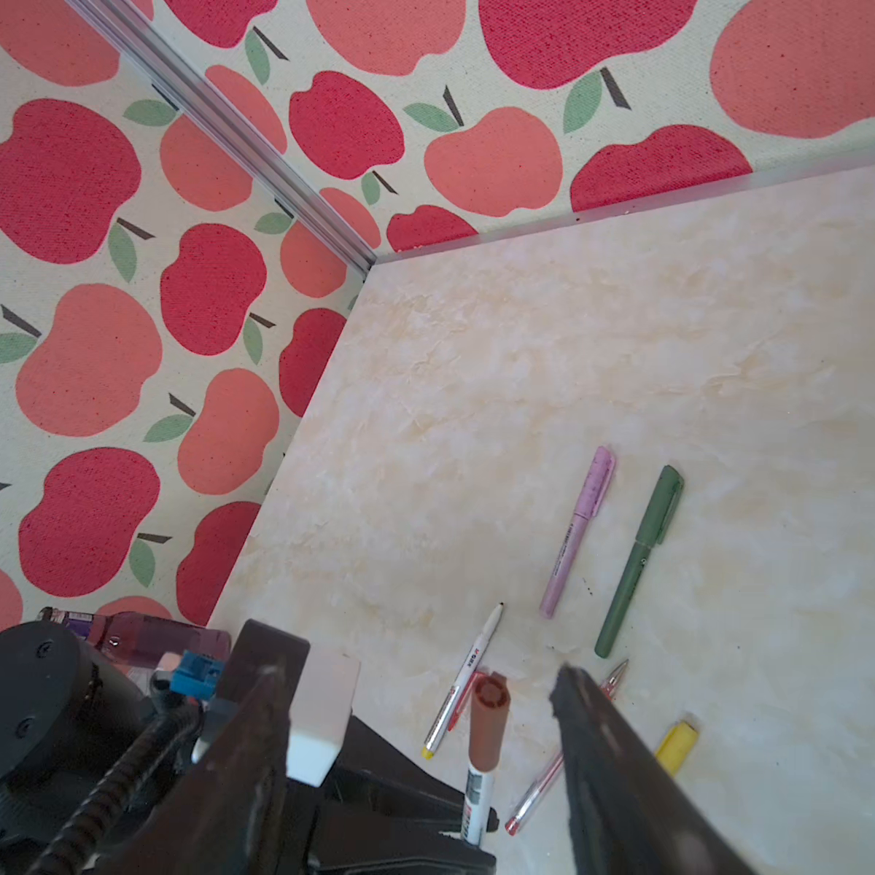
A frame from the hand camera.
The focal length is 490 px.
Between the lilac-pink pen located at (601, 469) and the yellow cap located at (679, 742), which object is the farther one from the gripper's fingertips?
lilac-pink pen
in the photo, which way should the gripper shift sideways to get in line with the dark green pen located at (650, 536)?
right
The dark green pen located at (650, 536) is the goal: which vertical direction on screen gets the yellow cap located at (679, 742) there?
up
